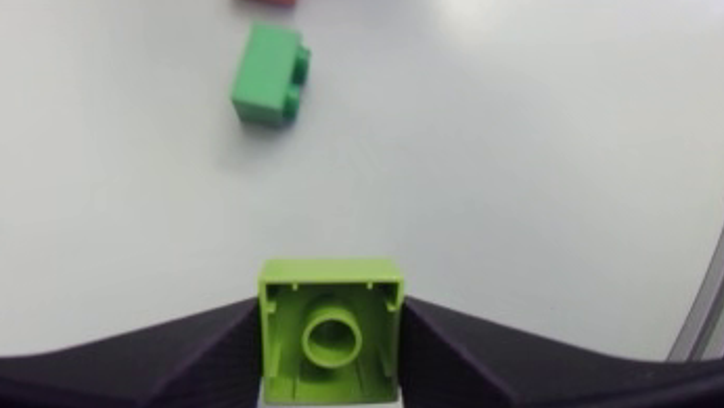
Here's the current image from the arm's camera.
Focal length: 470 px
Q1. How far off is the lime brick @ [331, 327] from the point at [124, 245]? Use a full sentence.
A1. The Euclidean distance from the point at [124, 245] to the lime brick @ [331, 327] measures 117 mm.

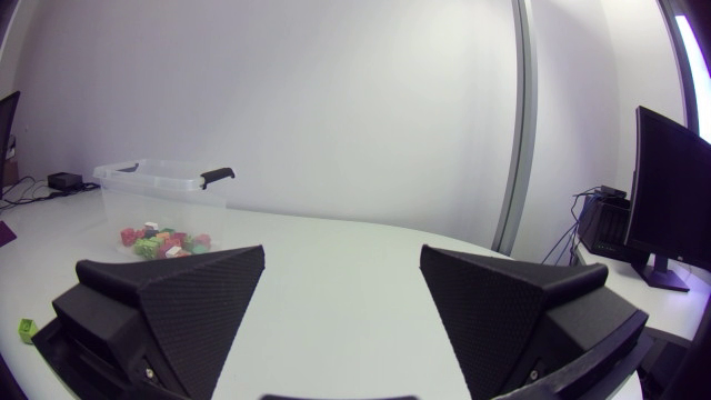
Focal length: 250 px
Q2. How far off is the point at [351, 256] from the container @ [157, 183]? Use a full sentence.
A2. The Euclidean distance from the container @ [157, 183] to the point at [351, 256] measures 421 mm.

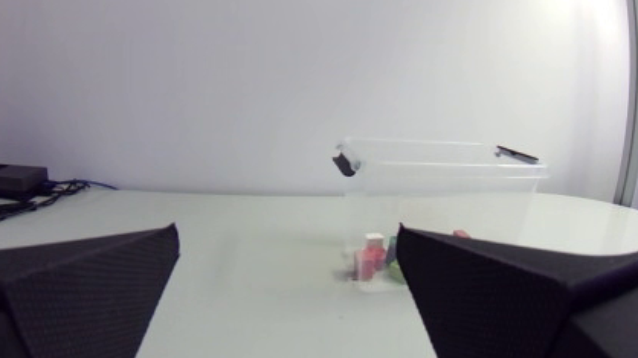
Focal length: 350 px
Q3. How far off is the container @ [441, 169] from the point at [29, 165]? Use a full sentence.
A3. The Euclidean distance from the point at [29, 165] to the container @ [441, 169] measures 960 mm.

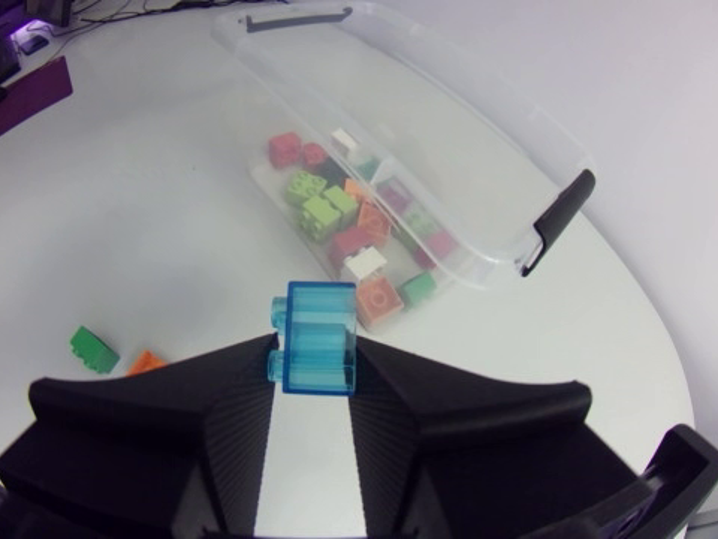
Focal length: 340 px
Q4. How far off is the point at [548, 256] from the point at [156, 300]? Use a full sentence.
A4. The Euclidean distance from the point at [156, 300] to the point at [548, 256] measures 448 mm.

